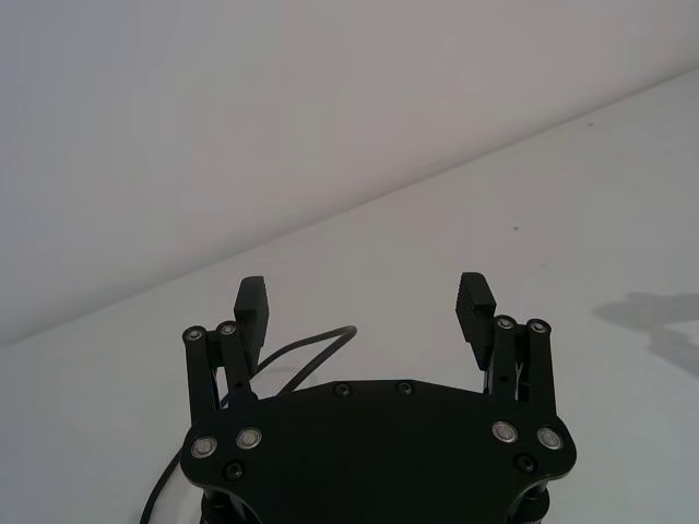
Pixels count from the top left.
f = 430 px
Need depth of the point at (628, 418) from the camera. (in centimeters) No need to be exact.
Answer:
It's about 24cm away.
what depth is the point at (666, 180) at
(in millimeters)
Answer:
I'd estimate 421mm.
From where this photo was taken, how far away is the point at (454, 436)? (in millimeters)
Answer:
It's roughly 99mm from the lens.
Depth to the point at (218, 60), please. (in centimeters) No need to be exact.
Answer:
Approximately 40cm.
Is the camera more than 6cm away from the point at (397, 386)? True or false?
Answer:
true
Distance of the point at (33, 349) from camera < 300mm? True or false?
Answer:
false
